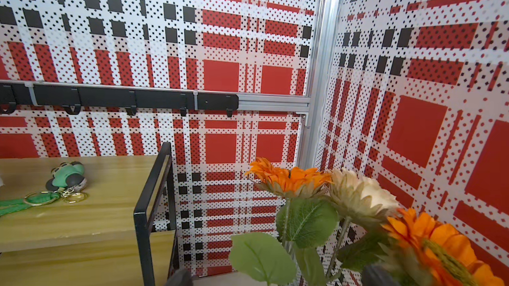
Sliding a ruler held flat across the picture from its bottom edge upward, which of the leaf seen at [259, 257] or the green keychain seen at [68, 182] does the ruler reach first?
The leaf
After a left-right mirror of this image, would the green keychain seen at [68, 182] sit in the right or left half?
Right
Someone who gets it wrong says the green keychain seen at [68, 182] is on which side of the gripper in the camera view, right or left?
Right
Scanning this photo from bottom to top, which do you reach first, the green keychain seen at [68, 182] or the leaf seen at [259, 257]?
The leaf
